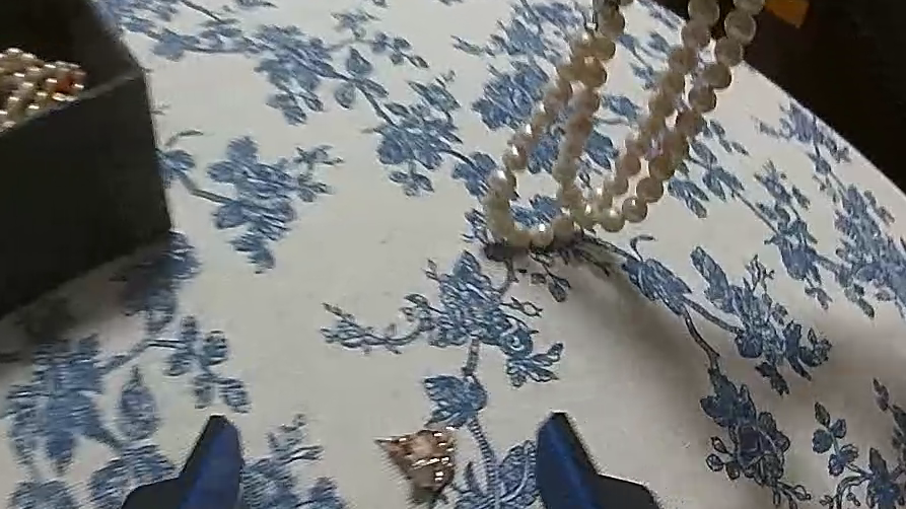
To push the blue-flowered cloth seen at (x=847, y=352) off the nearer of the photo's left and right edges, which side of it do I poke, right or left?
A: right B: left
B
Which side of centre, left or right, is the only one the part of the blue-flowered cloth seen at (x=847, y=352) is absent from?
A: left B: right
A
